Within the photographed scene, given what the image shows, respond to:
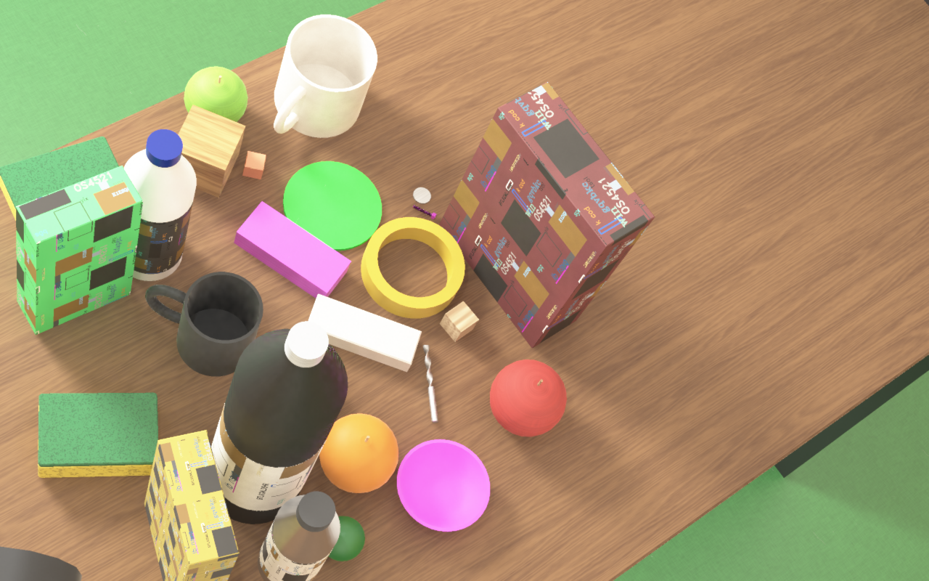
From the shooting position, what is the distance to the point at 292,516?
1241mm

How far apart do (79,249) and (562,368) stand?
0.490 metres

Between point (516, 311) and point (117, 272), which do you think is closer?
point (117, 272)

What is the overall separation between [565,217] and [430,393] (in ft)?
0.755

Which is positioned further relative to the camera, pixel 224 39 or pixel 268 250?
pixel 224 39

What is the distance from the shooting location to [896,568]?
8.340ft

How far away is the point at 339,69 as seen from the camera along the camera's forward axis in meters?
1.589

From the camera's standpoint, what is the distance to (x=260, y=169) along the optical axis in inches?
59.10

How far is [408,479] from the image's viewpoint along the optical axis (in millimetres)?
1411

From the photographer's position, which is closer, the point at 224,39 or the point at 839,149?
the point at 839,149

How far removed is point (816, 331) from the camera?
5.269 feet

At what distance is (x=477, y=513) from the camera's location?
139.8 centimetres

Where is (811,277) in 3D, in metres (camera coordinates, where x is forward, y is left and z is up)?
(1.634, -0.370, 0.014)

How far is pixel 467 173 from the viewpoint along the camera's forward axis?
4.759 feet

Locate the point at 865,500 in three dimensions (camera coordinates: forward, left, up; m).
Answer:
(2.582, -0.677, -0.355)

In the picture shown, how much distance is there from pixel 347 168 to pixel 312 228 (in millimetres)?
79

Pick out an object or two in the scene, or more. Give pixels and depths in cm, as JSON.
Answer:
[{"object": "ball", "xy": [348, 539], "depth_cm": 134.1}]

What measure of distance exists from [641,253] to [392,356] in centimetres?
30.8
